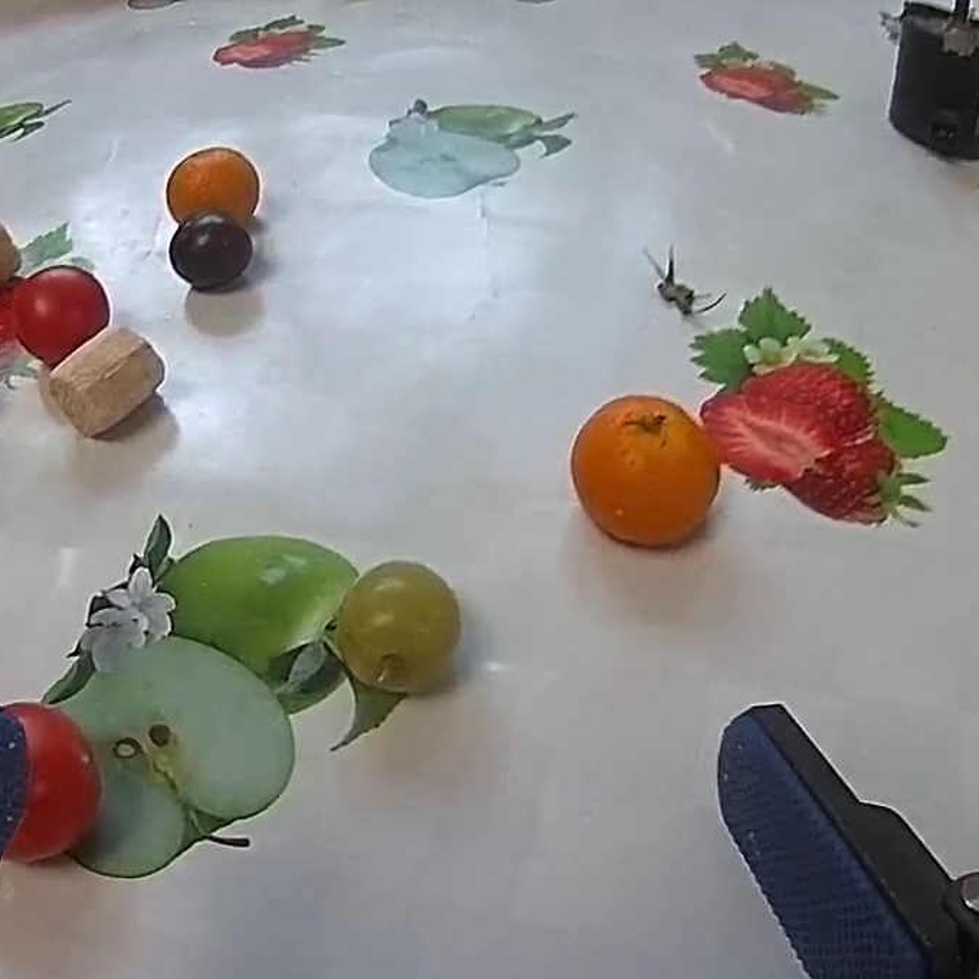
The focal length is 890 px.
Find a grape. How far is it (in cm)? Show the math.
Position in the image: (400, 616)
Edge pixels: (381, 689), (415, 562)
Apparent size = sqrt((415 - 381)**2 + (689 - 562)**2) = 131 px
Real size ~ 2.7 cm
Depth = focal length * real size / apparent size = 890 * 2.7 / 131 = 18.3 cm
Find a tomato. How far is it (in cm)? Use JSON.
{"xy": [64, 779], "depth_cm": 15.1}
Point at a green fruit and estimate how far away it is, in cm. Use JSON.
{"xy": [256, 598], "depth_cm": 20.4}
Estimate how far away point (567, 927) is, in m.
0.145
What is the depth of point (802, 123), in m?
0.356
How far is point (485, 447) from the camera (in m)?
0.231
